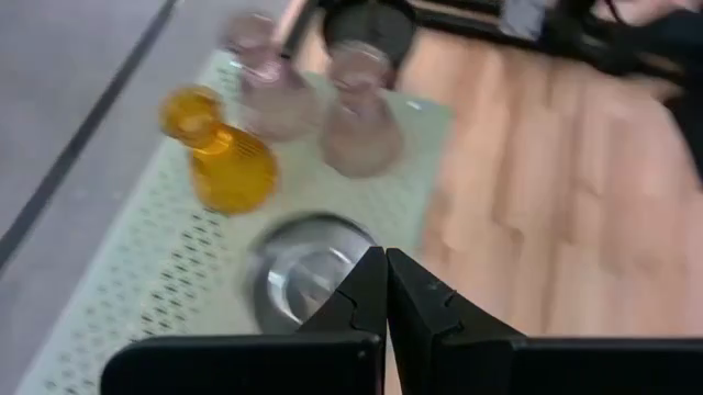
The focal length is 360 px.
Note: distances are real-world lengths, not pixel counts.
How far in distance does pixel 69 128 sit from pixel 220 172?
5.202 feet

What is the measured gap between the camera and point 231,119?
32.5 centimetres

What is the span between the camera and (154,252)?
279 mm

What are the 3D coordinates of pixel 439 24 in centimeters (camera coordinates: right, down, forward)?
(13.1, -27.2, 54.3)

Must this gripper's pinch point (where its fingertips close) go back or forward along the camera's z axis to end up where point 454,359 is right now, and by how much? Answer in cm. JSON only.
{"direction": "back", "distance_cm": 5.7}

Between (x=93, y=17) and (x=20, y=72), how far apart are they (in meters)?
0.401

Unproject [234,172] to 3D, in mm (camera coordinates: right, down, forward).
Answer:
(-89, -21, 264)

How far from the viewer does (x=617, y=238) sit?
0.426 meters

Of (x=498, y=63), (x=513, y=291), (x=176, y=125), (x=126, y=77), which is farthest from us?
(x=126, y=77)

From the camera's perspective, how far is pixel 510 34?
1.712 ft

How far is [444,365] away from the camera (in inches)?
2.24

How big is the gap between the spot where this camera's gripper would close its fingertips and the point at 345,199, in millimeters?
185

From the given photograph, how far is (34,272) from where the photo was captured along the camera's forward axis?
47.70 inches

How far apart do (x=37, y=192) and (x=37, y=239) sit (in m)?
0.192

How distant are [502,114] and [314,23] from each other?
1.035ft

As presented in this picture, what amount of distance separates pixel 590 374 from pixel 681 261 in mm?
523

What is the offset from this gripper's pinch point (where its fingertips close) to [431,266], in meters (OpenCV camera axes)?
(0.080, 0.057, 0.311)

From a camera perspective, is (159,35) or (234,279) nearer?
(234,279)

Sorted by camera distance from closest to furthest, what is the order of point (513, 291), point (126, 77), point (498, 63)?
point (513, 291) < point (498, 63) < point (126, 77)

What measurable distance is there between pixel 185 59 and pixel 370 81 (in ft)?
5.216

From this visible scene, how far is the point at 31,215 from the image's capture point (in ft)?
4.217

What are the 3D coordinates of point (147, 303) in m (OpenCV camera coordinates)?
(-0.155, 0.077, 0.265)

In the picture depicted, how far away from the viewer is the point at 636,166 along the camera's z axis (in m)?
0.463

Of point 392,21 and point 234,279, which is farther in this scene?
point 392,21

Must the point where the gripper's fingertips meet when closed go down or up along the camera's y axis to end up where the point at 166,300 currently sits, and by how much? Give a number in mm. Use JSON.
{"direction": "down", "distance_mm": 55}

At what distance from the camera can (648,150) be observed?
0.470 metres

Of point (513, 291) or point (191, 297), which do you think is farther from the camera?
point (513, 291)
